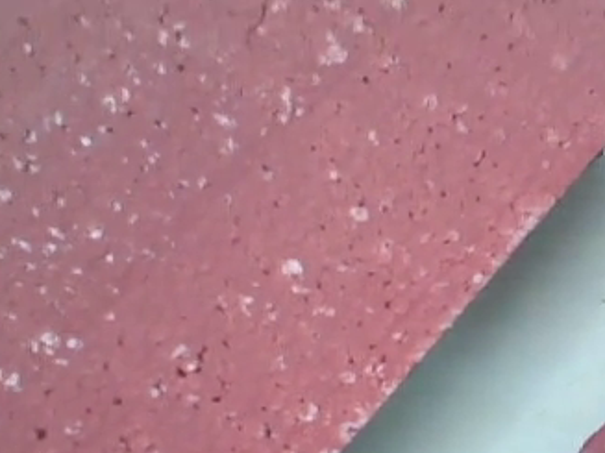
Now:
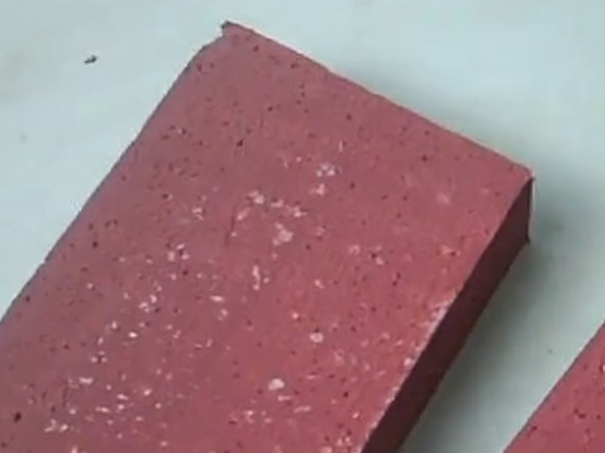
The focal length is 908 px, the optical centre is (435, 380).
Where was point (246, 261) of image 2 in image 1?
[275, 76]
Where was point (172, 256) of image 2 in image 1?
[165, 37]
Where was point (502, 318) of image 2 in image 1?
[556, 241]
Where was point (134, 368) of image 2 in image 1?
[79, 193]
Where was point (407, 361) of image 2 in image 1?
[478, 277]
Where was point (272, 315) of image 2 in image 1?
[301, 166]
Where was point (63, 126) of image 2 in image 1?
out of view
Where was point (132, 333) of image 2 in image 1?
[84, 139]
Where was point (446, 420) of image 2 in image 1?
[466, 356]
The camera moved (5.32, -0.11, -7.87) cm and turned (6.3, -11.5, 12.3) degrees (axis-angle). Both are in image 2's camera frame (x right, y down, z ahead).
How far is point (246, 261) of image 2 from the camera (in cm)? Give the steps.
Same point in image 1: (275, 76)
Lens distortion: small
With the camera's turn undone = (275, 76) rotated by (-6.3, 11.5, -12.3) degrees = (412, 208)
Disparity in x = 412 - 246 = 166 px
Pixels from centre = 412 - 435 = -23 px
Depth = (focal length * move right - pixels from centre * move ahead) / disparity = (908 * 5.32 - (-23) * (-7.87)) / 166 = (4830.56 - 181.01) / 166 = 4649.55 / 166 = 28.0 cm
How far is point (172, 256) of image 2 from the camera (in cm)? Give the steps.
Same point in image 1: (165, 37)
Lens distortion: small
With the camera's turn undone = (165, 37) rotated by (-6.3, 11.5, -12.3) degrees = (308, 200)
Disparity in x = 308 - 172 = 136 px
Pixels from centre = 308 - 435 = -127 px
Depth = (focal length * move right - pixels from centre * move ahead) / disparity = (908 * 5.32 - (-127) * (-7.87)) / 136 = (4830.56 - 999.49) / 136 = 3831.07 / 136 = 28.2 cm
